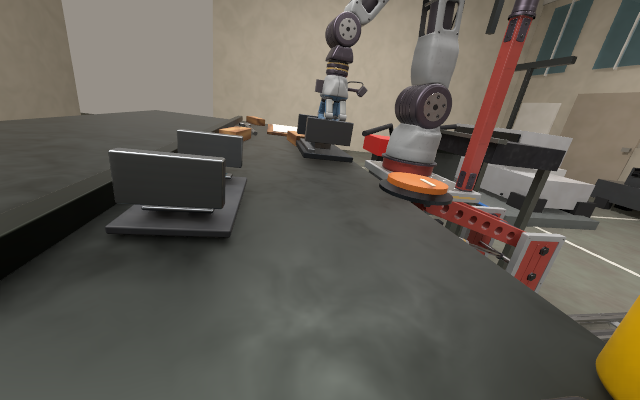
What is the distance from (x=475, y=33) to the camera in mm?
6735

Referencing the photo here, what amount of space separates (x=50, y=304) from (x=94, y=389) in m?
0.07

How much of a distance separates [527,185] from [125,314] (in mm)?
4149

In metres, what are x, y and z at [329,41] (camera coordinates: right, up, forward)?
(0.025, 0.411, 0.662)

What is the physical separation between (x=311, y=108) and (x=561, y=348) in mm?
6977

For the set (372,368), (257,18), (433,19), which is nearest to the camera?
(372,368)

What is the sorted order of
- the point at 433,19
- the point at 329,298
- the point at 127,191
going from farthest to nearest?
the point at 433,19 → the point at 127,191 → the point at 329,298

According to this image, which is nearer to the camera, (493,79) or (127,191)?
(127,191)

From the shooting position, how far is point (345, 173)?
0.57 metres

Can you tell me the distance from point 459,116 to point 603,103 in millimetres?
2854

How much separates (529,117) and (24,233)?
9.15 metres

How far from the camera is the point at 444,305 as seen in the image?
0.19 m

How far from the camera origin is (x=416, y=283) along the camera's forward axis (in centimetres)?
21.5

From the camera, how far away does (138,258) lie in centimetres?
19.7

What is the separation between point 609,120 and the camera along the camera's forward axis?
5.26 m

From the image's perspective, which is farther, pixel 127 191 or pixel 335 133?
pixel 335 133

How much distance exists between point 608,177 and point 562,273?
201.89 inches

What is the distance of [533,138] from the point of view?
3.46 meters

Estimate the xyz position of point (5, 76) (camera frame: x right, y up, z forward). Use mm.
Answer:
(-5499, 2159, 4461)

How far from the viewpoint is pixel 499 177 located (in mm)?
3640

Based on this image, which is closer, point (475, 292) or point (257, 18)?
point (475, 292)

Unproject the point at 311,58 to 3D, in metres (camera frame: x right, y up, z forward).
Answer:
(-0.209, 3.473, 6.263)

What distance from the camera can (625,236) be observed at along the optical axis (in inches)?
126.92
